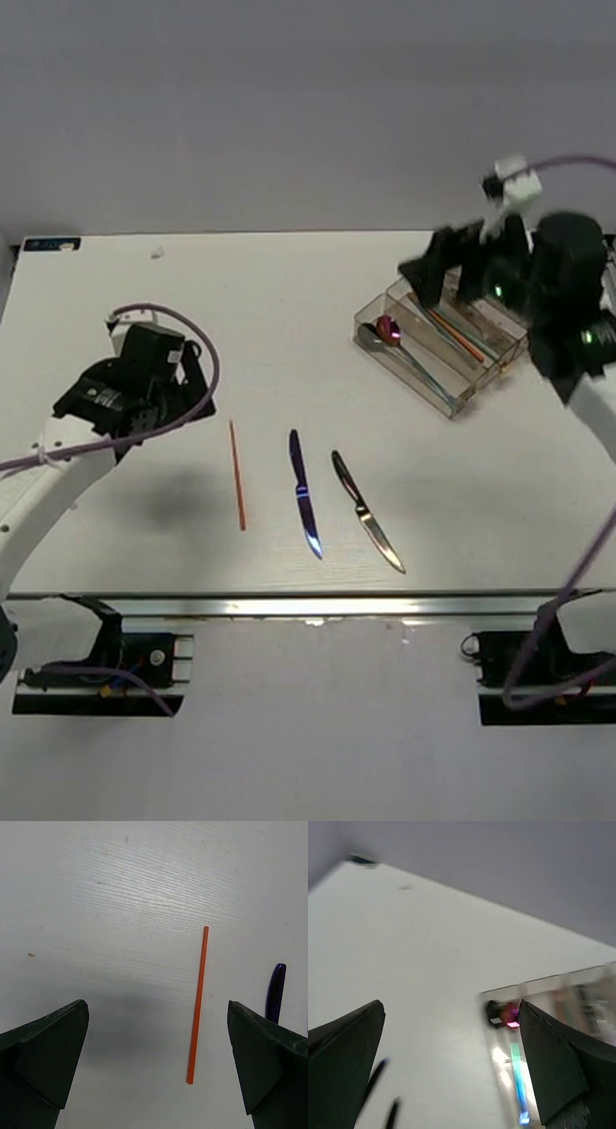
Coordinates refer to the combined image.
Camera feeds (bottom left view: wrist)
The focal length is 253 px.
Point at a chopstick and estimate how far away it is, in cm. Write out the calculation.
Position in the image: (197, 1003)
Opposite edges: (189, 1084), (206, 926)
Apparent size = √((206 − 189)² + (1084 − 926)²) = 159 px
Physical size ≈ 18.9 cm
Depth = focal length × physical size ÷ apparent size = 253 × 18.9 ÷ 159 = 30.1 cm
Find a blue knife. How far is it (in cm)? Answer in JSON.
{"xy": [274, 991], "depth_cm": 30.2}
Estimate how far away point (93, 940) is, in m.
0.264
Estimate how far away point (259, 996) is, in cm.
30.3
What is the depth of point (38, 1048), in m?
0.093
